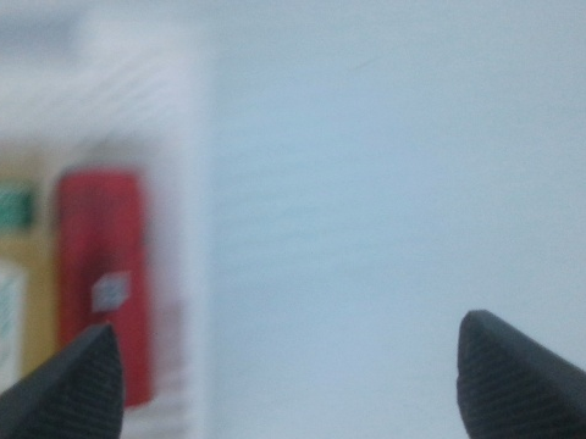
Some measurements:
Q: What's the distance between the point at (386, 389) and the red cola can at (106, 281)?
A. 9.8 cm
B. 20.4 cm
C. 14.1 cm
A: B
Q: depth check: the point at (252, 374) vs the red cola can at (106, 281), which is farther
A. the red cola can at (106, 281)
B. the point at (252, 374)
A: B
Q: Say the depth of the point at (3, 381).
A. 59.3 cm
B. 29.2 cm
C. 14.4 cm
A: B
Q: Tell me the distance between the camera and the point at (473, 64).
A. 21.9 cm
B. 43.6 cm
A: B
